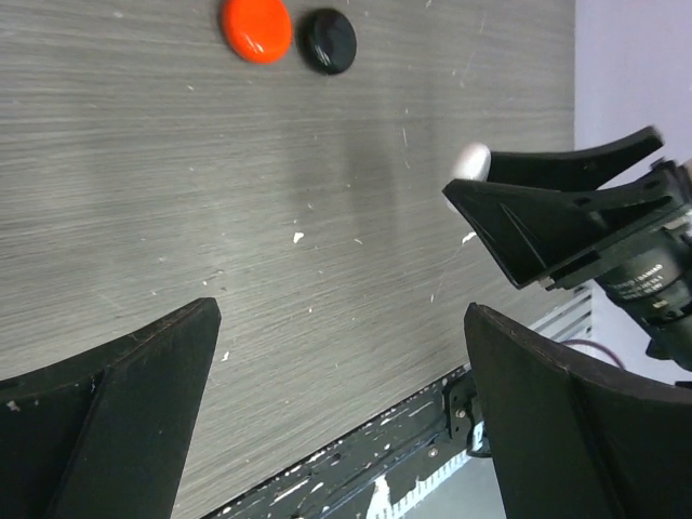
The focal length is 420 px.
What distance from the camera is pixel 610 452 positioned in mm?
69

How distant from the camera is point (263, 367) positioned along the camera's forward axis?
1.087ft

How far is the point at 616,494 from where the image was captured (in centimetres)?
7.0

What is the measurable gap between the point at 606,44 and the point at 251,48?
58.7 centimetres

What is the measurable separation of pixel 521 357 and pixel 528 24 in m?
0.567

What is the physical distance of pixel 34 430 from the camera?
6.1cm

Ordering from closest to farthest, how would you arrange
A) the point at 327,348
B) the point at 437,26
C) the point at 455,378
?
the point at 327,348, the point at 437,26, the point at 455,378

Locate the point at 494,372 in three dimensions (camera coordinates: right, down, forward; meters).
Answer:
(0.042, 0.032, 0.121)

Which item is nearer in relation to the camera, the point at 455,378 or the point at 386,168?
the point at 386,168

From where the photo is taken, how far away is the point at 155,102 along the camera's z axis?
26.4 centimetres

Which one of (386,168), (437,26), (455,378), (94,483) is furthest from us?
(455,378)

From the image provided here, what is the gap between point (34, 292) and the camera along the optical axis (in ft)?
0.766

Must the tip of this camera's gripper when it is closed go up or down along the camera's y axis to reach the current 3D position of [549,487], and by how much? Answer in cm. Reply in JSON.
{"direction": "down", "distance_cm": 3.1}

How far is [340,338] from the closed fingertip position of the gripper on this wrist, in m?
0.235

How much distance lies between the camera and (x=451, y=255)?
0.470 m

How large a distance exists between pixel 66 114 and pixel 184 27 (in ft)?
0.305

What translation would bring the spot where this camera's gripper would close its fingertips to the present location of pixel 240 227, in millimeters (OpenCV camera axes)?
(-75, -41, 159)

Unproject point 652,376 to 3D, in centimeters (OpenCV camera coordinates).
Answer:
(49.8, 18.8, 68.1)

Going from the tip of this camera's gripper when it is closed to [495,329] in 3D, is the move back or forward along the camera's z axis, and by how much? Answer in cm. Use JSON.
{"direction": "back", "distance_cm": 2.9}

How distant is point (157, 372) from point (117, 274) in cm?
18.6

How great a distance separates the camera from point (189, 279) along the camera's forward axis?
0.288 metres

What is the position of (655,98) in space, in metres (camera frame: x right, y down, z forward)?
(0.437, -0.229, 0.590)

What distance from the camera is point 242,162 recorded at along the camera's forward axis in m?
0.305

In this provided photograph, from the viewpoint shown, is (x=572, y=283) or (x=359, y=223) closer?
(x=572, y=283)

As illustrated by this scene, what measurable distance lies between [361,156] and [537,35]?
1.158ft

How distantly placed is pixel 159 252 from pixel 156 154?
63 millimetres

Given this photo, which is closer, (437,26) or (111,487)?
(111,487)
